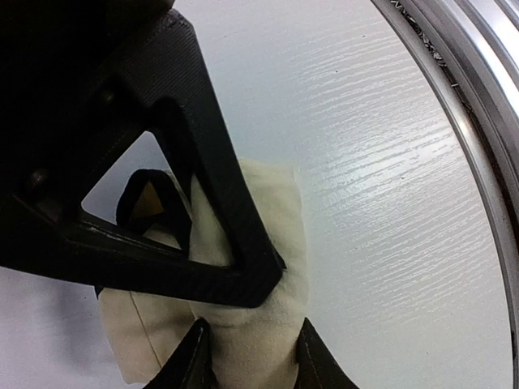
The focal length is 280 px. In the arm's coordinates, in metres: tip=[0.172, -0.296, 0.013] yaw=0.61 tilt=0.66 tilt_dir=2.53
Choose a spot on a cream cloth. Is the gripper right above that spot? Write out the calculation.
Cream cloth: at (253, 340)
Where the gripper would land: (251, 332)
Gap right in the picture ≈ 0.006 m
Gap up in the picture ≈ 0.003 m
Picture right, in the arm's axes = (cos(yaw), sin(yaw)) = (cos(0.61), sin(0.61)) = (0.820, 0.573)
Picture up, in the arm's axes = (-sin(yaw), cos(yaw)) = (-0.573, 0.820)
Move = gap right * picture right + gap up * picture up = 0.006 * (0.820, 0.573) + 0.003 * (-0.573, 0.820) = (0.003, 0.006) m
New position = tip + move = (0.172, -0.296) + (0.003, 0.006) = (0.175, -0.290) m
Distance to move = sqrt(0.003^2 + 0.006^2) = 0.007 m
Lined up (within 0.02 m)? 0.007 < 0.02, so yes
